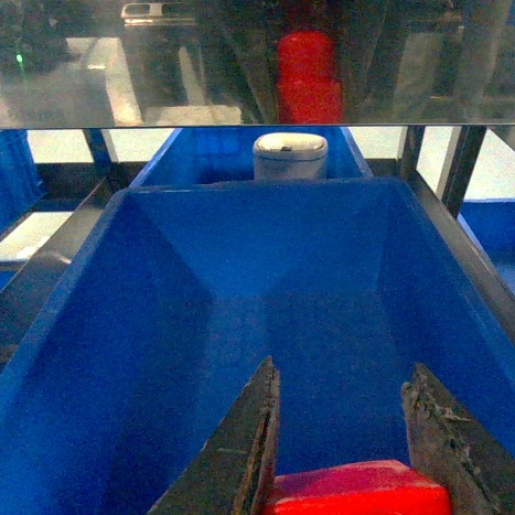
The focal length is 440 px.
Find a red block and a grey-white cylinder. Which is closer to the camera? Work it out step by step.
Red block: at (356, 499), depth ≈ 7.2 cm
Grey-white cylinder: at (289, 154), depth ≈ 77.8 cm
Compare the depths: 7.2 < 77.8
Answer: red block
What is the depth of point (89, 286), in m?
0.406
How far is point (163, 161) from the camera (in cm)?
72.6
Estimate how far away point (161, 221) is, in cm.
55.6
